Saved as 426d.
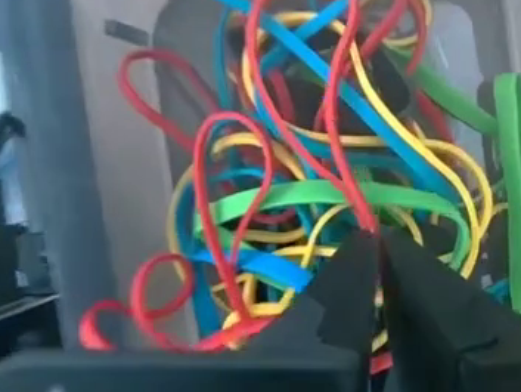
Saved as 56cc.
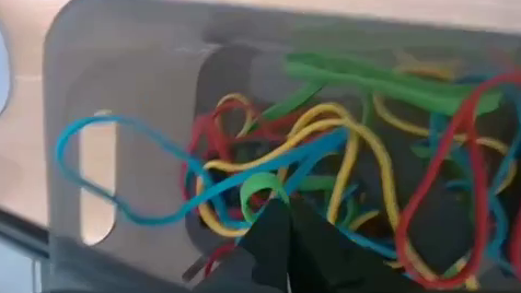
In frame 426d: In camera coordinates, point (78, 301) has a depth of 182 millimeters.
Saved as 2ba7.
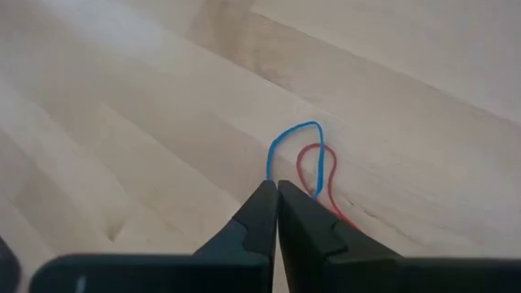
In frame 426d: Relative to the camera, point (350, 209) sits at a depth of 121 millimeters.
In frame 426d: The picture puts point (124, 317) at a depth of 190 millimeters.
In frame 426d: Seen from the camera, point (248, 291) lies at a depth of 131 millimeters.
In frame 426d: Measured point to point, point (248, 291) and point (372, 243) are 49 millimeters apart.
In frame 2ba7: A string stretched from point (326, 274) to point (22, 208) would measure 342 millimeters.
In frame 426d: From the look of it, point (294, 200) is 121 millimeters from the camera.
